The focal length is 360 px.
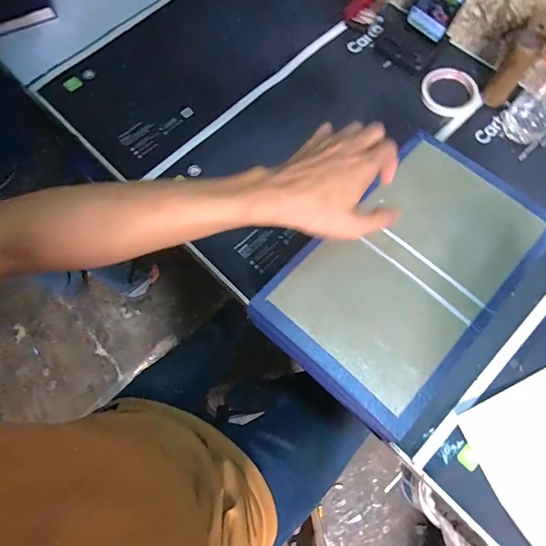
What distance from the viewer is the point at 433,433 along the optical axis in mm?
448

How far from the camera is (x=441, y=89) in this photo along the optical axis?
2.123ft

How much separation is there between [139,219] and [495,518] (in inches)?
20.63

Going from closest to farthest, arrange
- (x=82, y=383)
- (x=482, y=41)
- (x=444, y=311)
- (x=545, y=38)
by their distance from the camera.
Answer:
(x=444, y=311) < (x=545, y=38) < (x=482, y=41) < (x=82, y=383)

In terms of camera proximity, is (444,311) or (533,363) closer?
(444,311)

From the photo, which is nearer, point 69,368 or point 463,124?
point 463,124

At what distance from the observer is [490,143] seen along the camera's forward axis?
0.613m

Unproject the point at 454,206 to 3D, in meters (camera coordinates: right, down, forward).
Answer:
(0.222, -0.081, 0.431)

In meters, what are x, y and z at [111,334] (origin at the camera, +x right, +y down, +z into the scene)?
(-0.612, 0.238, 1.403)

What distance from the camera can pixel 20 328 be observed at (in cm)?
140.2

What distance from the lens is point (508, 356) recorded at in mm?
476

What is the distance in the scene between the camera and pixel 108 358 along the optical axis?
1347 millimetres

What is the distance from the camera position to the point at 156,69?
0.719 metres

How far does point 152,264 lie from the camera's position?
138.3 cm

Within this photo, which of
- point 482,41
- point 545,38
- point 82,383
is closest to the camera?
point 545,38

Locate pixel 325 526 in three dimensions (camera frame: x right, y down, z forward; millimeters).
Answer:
(170, 813, 1103)

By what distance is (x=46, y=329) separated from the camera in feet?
4.619

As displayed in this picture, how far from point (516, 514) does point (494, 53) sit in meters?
0.778

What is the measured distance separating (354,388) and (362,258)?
0.487ft

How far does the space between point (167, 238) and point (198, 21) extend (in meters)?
0.633

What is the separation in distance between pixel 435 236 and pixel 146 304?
1.210m

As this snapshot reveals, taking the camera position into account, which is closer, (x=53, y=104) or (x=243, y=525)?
(x=243, y=525)

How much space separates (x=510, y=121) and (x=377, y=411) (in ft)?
1.907
